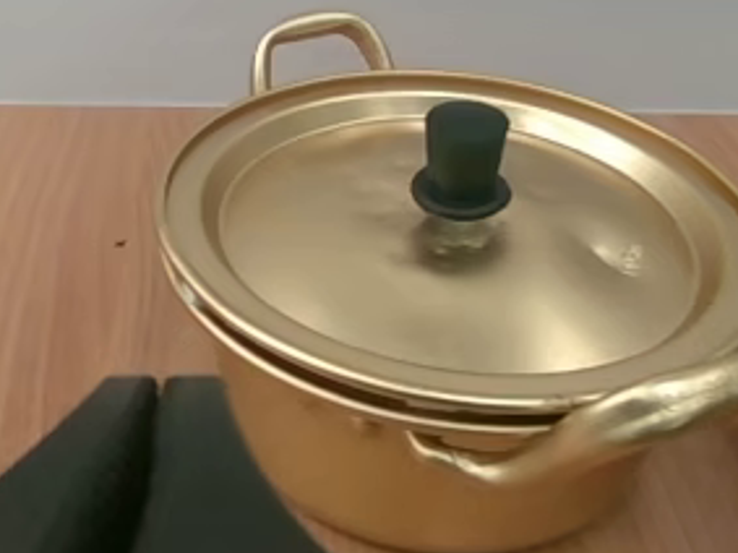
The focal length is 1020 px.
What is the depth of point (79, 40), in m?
0.481
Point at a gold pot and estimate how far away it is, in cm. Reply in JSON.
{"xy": [468, 285], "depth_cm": 25.7}
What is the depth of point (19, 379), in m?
0.331
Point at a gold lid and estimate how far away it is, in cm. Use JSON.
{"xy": [624, 269], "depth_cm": 26.9}
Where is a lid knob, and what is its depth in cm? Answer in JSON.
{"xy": [460, 186], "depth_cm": 27.8}
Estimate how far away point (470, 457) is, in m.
0.229
